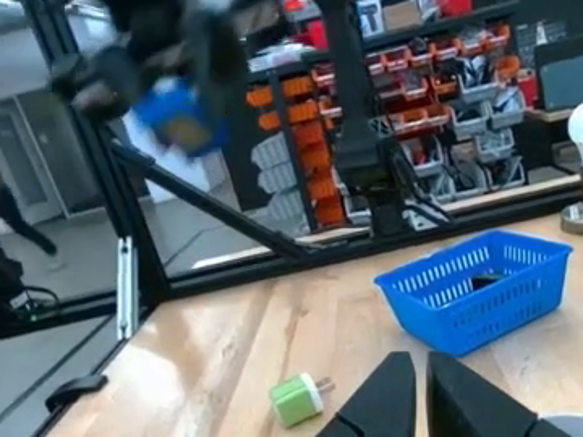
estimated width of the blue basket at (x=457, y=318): 16.3cm
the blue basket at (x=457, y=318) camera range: 42.8cm
